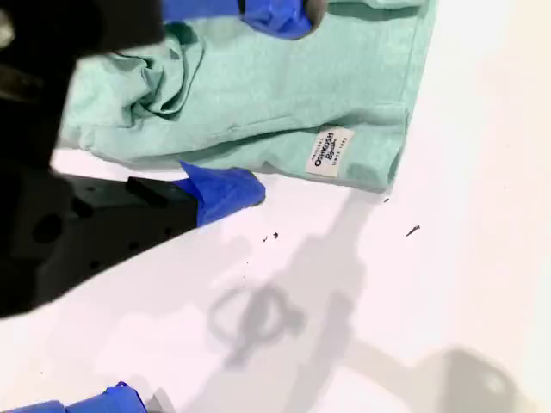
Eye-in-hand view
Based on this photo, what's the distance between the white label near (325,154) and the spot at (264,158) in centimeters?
3.4
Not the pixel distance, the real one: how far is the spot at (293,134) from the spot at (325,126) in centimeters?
1.7
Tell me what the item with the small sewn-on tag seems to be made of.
It seems to be made of soft woven fabric.
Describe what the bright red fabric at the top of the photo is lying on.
The fabric is actually light mint green, not bright red, and it is lying on a white surface.
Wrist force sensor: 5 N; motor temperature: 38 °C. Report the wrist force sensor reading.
The wrist force sensor reads 5 N.
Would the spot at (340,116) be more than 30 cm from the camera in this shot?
no
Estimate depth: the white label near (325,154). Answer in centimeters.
16.4
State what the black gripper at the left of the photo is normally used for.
Grasping and holding objects.
